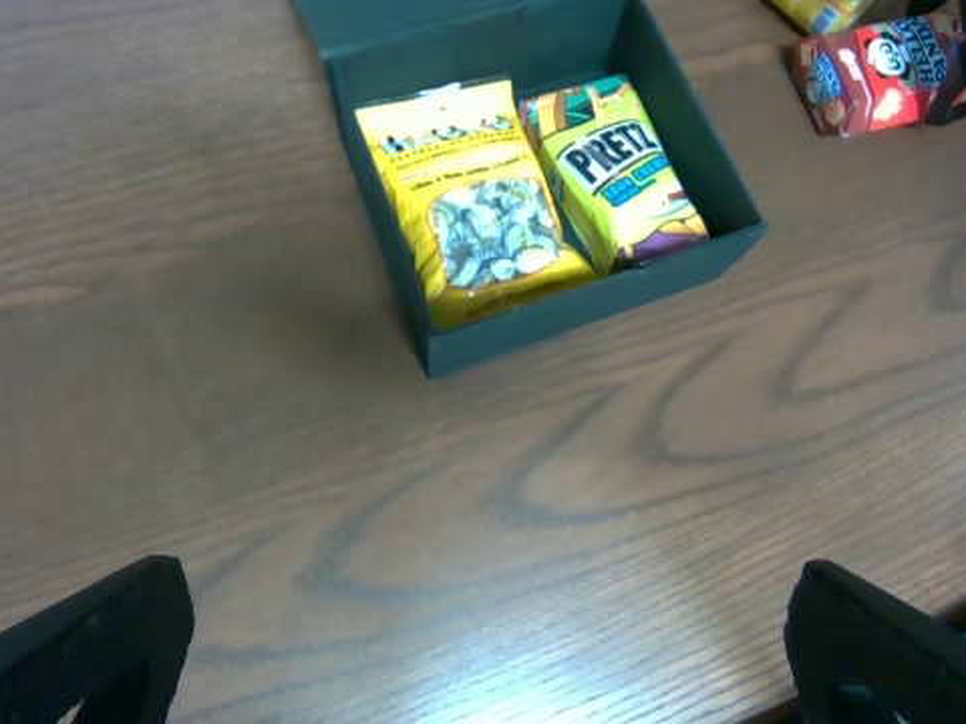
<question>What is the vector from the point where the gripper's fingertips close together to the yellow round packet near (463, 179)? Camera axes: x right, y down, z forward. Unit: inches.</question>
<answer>(-0.5, -5.8, 12.2)</answer>
